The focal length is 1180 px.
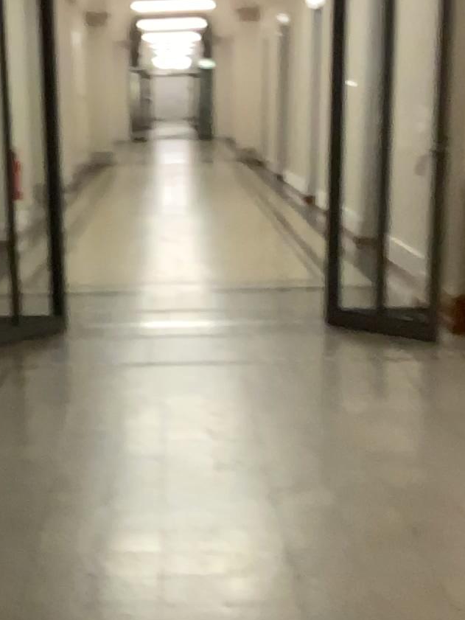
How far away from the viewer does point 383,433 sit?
491 centimetres

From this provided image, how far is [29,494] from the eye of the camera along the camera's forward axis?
4192 mm

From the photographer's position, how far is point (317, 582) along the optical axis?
3437 mm

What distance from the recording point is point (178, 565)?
11.6 ft

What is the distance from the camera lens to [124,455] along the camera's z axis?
4618 millimetres
